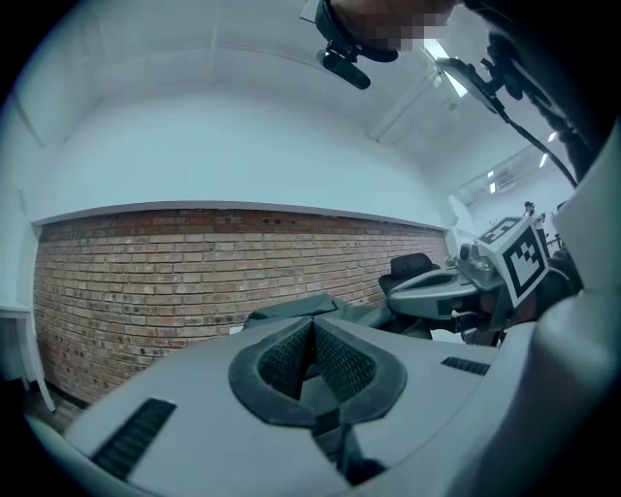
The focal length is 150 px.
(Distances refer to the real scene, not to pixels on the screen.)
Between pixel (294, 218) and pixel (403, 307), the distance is 0.944 m.
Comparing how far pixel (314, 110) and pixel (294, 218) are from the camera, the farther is pixel (314, 110).
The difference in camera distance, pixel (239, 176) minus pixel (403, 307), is 0.647 m.
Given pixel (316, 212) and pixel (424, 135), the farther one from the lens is pixel (424, 135).
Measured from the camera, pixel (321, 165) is 1.136 m away.
